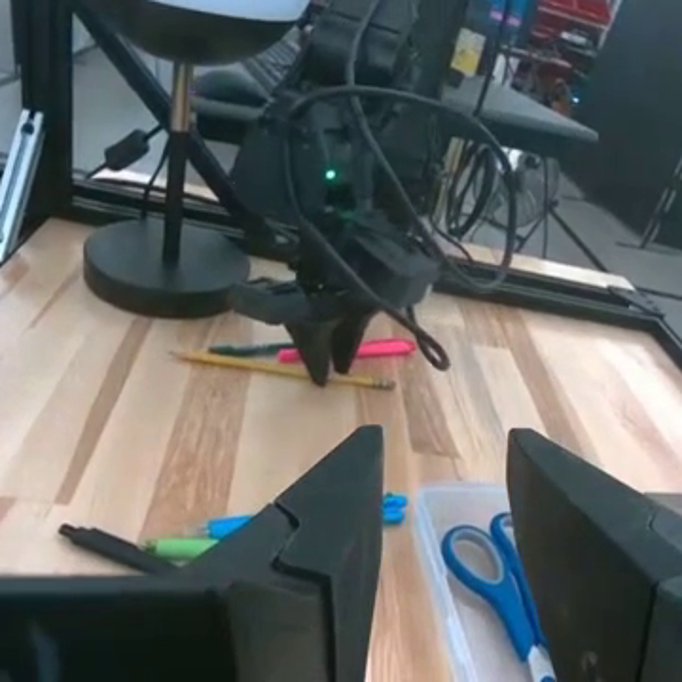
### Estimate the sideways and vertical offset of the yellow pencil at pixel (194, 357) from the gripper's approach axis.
Left: 17.0 centimetres and down: 13.0 centimetres.

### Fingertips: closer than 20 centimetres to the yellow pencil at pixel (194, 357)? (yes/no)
No.

